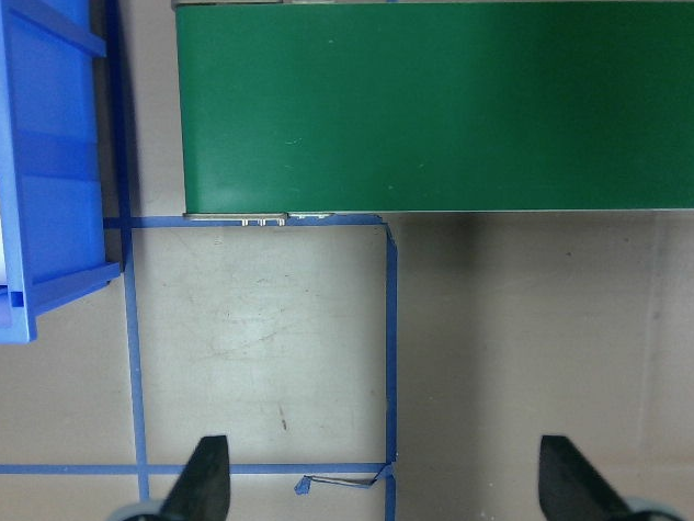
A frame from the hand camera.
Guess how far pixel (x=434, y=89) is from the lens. around 0.379 metres
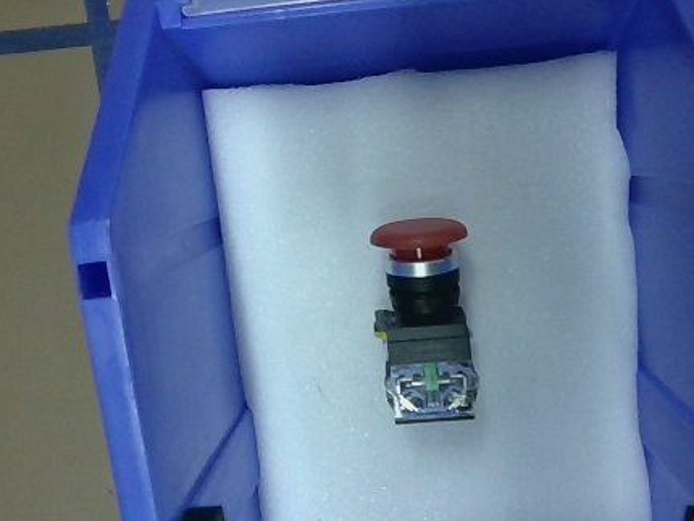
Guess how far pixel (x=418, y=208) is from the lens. around 0.313 metres
